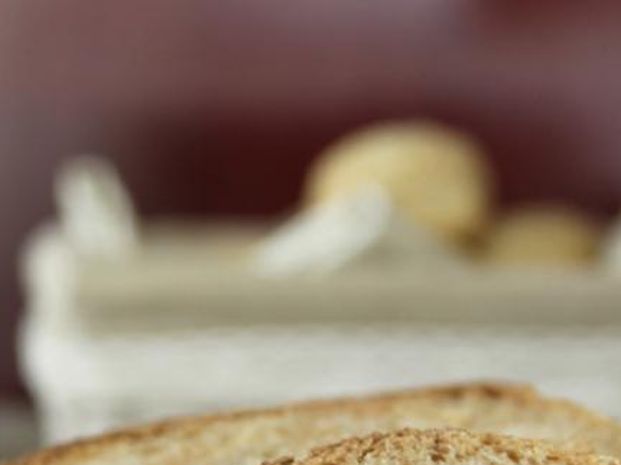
The range from the camera to the blurred bread roll seen at (413, 175) is 92 cm.
